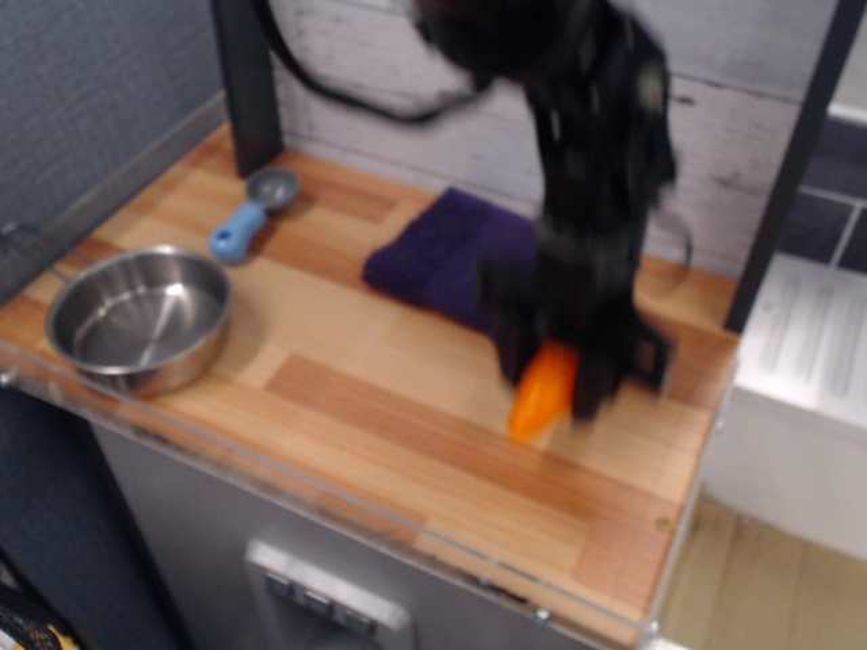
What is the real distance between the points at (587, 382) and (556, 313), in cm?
3.6
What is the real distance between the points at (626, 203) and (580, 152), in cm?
2.7
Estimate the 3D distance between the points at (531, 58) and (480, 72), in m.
0.02
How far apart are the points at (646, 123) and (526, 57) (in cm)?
8.4
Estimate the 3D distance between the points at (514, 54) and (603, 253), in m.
0.12
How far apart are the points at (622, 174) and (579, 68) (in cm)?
5.3
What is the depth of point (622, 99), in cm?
28.5
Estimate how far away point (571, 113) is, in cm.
27.2
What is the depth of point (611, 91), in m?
0.28
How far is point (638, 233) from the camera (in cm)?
36.5
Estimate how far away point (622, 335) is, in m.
0.36
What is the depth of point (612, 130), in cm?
29.6
